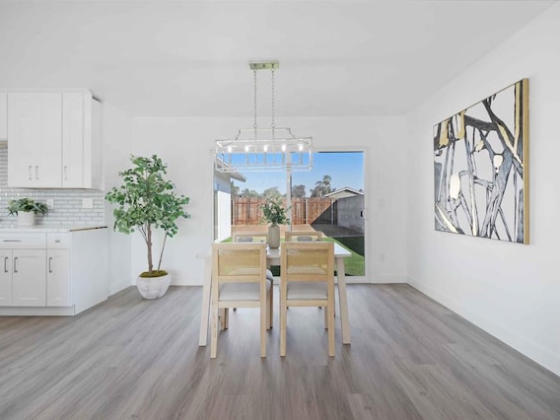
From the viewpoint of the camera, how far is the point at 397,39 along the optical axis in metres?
2.49

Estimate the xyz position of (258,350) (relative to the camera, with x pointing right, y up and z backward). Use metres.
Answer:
(-0.17, -1.16, -2.51)

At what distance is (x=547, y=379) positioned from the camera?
1979mm

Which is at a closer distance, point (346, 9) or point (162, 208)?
point (346, 9)

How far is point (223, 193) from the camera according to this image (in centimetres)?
477

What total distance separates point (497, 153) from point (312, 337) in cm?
229

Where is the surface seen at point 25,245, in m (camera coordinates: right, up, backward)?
(-2.71, -0.38, -3.31)

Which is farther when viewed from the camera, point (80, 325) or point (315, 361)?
point (80, 325)

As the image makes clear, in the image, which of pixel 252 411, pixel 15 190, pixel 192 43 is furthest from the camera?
pixel 15 190

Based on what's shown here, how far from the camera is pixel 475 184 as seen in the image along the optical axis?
9.42 feet

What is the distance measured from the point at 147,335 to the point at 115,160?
8.37 ft

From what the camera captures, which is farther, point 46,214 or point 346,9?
point 46,214

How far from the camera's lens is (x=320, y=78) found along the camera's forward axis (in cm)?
323

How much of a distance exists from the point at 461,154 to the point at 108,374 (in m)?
3.66

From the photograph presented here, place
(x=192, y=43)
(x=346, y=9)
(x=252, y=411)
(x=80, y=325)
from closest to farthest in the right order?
(x=252, y=411) → (x=346, y=9) → (x=192, y=43) → (x=80, y=325)

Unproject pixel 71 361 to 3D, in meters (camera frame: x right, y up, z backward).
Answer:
(-1.59, -1.16, -2.36)

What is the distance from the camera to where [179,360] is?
2.35 metres

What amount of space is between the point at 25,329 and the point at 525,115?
4783mm

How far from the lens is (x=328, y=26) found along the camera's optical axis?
232 cm

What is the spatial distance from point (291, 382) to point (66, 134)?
3705mm

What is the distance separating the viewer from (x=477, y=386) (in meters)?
1.92

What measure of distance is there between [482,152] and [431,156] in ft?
3.60

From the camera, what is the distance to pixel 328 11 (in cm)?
215
